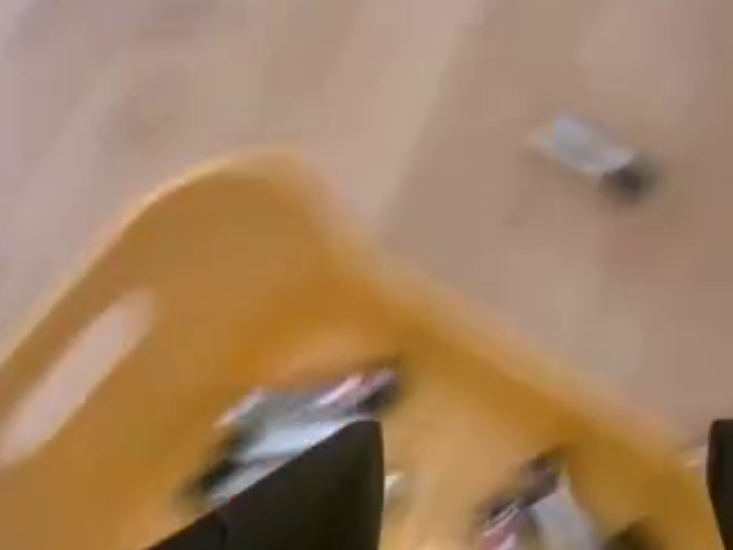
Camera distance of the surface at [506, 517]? approx. 21.3 cm
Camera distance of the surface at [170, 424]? approx. 24.0 cm
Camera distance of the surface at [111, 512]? approx. 23.5 cm
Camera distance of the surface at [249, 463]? approx. 23.9 cm
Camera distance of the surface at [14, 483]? approx. 20.7 cm
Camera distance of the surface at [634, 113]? approx. 26.3 cm
